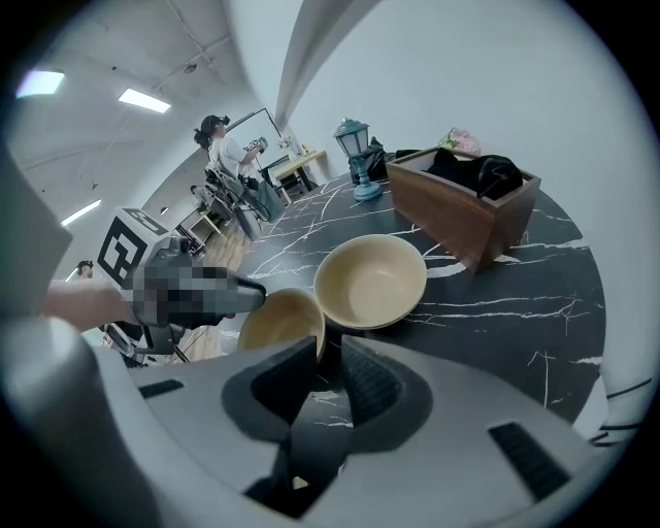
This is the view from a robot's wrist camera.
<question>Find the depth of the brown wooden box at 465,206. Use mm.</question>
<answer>125mm</answer>
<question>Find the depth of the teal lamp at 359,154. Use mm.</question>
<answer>295mm</answer>
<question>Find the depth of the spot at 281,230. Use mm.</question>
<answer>442mm</answer>
